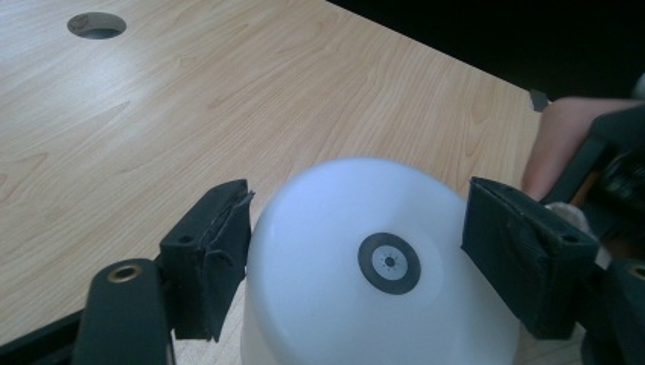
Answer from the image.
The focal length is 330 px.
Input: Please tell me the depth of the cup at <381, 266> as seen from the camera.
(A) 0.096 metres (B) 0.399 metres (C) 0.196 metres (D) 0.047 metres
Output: (A)
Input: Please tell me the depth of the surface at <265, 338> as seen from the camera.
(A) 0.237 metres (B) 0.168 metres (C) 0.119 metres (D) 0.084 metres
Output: (D)
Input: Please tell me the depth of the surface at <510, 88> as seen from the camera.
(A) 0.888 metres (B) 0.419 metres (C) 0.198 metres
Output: (B)
